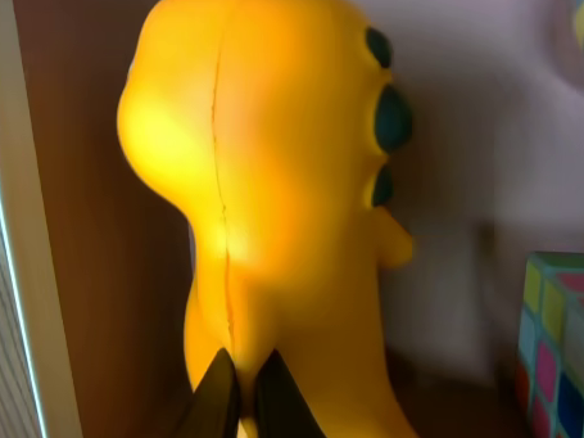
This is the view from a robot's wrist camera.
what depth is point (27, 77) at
Roughly 4 in.
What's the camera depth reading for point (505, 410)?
Looks like 6 in.
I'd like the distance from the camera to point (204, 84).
It's about 3 in away.
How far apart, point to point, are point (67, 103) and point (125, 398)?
It comes to 4 in.
